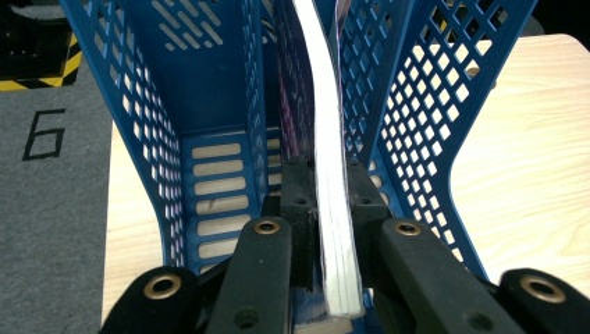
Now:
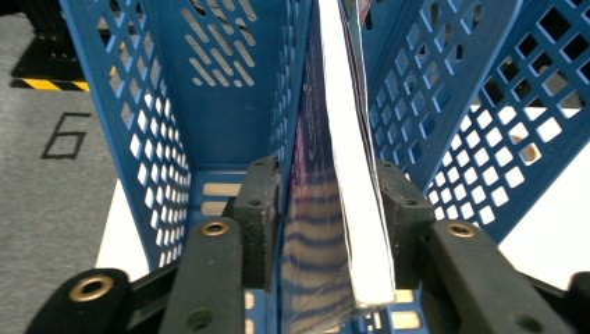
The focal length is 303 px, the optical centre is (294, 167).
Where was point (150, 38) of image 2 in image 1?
[121, 6]
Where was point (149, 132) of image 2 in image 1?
[135, 93]
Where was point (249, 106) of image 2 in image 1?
[222, 65]
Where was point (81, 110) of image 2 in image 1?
[54, 107]
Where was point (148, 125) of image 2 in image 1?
[133, 87]
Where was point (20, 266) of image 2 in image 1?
[26, 265]
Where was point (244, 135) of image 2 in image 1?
[222, 96]
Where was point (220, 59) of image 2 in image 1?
[188, 21]
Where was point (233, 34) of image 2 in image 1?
out of view
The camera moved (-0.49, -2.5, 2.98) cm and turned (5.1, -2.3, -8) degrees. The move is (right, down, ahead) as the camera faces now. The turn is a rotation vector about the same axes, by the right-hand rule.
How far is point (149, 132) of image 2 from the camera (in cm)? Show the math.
Same point in image 1: (135, 93)
Lens distortion: small
Without the rotation = (135, 93) rotated by (-5.1, 2.3, 8) degrees = (163, 102)
Disparity in y = 102 - 132 = -30 px
Pixels from centre = 102 - 167 = -65 px
Depth = (focal length * move down - pixels from centre * move ahead) / disparity = (303 * (-2.5) - (-65) * 2.98) / (-30) = (-757.5 - (-193.7)) / (-30) = -563.8 / (-30) = 18.8 cm
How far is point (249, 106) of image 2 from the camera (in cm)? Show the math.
Same point in image 1: (222, 65)
Lens distortion: small
Without the rotation = (222, 65) rotated by (-5.1, 2.3, 8) degrees = (249, 87)
Disparity in y = 87 - 106 = -19 px
Pixels from centre = 87 - 167 = -80 px
Depth = (focal length * move down - pixels from centre * move ahead) / disparity = (303 * (-2.5) - (-80) * 2.98) / (-19) = (-757.5 - (-238.4)) / (-19) = -519.1 / (-19) = 27.3 cm
